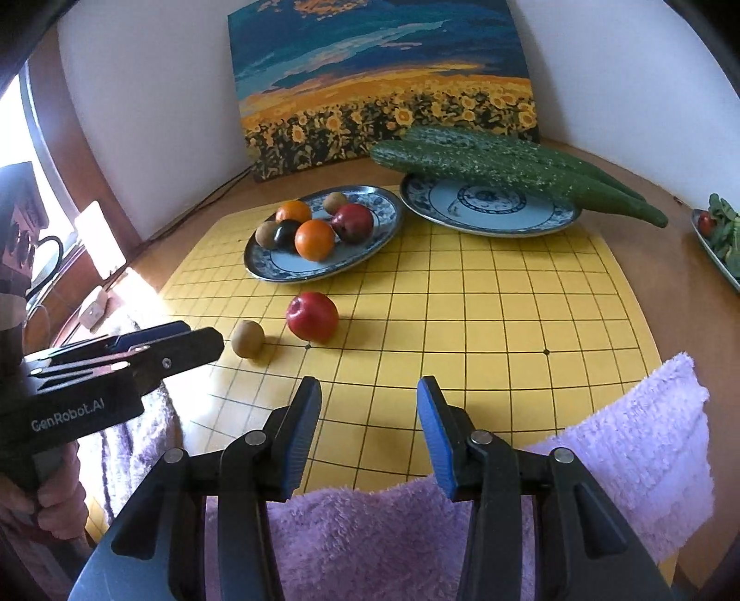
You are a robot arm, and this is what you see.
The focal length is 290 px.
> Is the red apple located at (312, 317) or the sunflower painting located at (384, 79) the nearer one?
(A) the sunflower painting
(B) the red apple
B
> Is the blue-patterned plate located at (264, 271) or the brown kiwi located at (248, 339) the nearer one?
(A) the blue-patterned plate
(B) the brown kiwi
B
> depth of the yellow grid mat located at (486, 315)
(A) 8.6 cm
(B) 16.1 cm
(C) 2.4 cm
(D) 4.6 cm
B
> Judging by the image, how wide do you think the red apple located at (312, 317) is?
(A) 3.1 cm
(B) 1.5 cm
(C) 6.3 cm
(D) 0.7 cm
A
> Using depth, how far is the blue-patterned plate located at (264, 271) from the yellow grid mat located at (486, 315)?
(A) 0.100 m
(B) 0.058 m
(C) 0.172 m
C
